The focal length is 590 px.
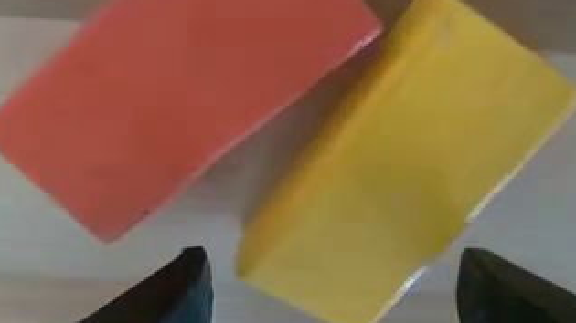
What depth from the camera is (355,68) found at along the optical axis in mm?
107

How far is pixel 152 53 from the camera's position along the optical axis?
0.292ft

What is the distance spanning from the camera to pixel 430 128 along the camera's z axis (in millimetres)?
96

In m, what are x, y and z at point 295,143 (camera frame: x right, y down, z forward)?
(0.001, -0.003, 0.114)

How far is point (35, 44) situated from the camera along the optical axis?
0.104 m

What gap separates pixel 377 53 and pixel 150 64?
0.036m

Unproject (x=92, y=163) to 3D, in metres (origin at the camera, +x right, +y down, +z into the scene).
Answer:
(-0.032, 0.000, 0.097)

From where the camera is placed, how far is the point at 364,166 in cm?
9.9

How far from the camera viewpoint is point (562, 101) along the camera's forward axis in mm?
96

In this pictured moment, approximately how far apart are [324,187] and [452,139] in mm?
22

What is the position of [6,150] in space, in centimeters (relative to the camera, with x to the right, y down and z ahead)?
(-4.6, -0.2, 9.6)

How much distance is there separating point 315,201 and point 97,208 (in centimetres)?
3.7

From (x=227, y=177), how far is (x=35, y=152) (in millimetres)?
36

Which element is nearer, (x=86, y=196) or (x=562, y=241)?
(x=86, y=196)

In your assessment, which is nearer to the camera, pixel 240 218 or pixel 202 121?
pixel 202 121

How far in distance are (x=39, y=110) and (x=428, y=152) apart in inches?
2.49

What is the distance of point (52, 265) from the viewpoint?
0.411 ft

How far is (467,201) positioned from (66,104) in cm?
6.8

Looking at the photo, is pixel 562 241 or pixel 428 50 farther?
pixel 562 241

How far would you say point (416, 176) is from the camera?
100mm

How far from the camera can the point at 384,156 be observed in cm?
9.8
